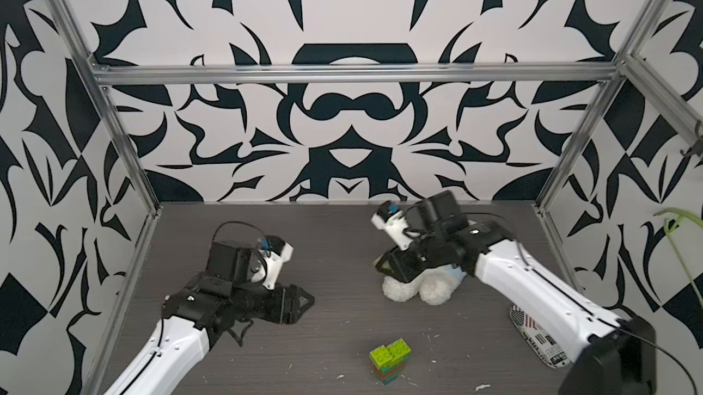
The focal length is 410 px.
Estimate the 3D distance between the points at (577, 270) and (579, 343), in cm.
76.9
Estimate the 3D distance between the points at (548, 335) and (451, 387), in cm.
41.1
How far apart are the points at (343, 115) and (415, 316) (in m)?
0.538
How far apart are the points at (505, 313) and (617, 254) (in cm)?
29.1
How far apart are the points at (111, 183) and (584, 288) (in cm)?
126.7
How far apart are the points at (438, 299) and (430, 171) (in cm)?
44.9
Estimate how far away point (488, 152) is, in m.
1.150
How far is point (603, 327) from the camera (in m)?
0.477
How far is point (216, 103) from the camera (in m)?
1.019
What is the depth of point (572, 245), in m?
1.153
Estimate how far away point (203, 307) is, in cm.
55.9
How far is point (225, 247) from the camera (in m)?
0.614
